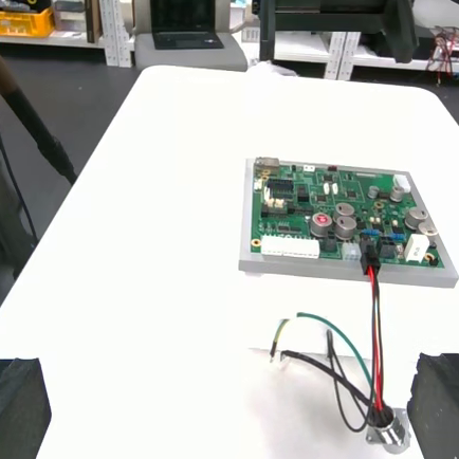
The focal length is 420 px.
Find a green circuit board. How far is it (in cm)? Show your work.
Pixel: (279, 199)
Endpoints: (252, 204), (409, 218)
Size in pixels = √((409 - 252)² + (218 - 204)²) = 158 px
Real size ≈ 15.7 cm
Distance = focal length × real size / size in pixels = 420 × 15.7 / 158 = 41.7 cm
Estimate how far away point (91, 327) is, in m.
0.468
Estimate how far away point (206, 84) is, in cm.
100.7
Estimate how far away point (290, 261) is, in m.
0.368
